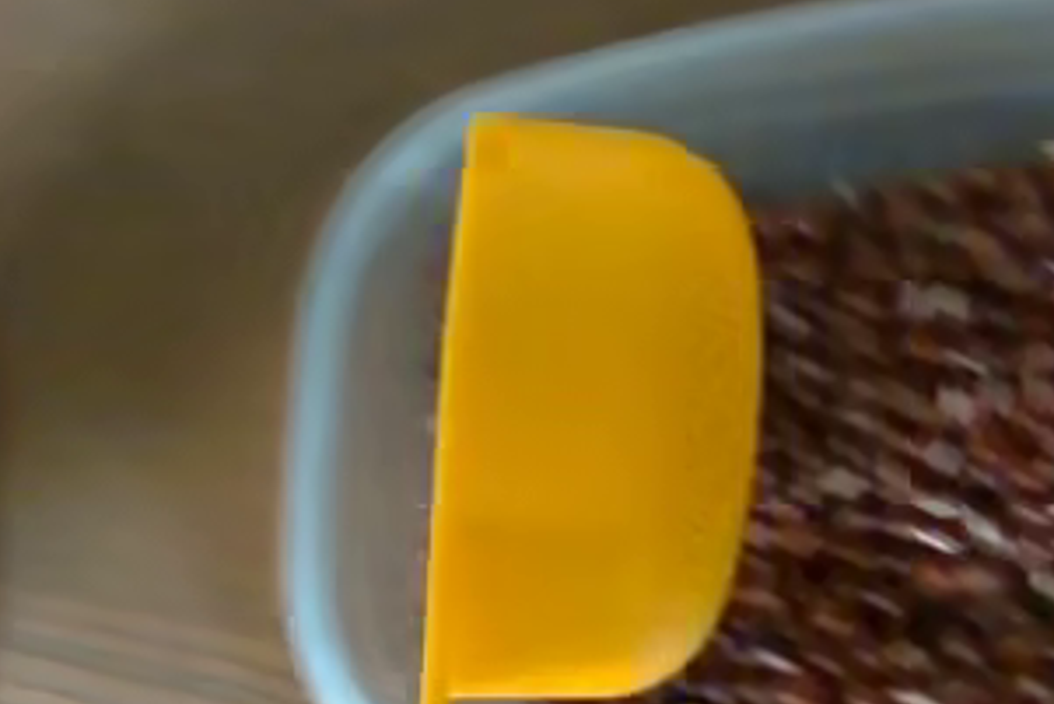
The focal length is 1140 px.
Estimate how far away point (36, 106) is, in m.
0.37
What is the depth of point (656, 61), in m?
0.17
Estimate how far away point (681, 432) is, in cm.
10.4
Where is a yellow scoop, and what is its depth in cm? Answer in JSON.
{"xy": [597, 355], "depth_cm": 10.2}
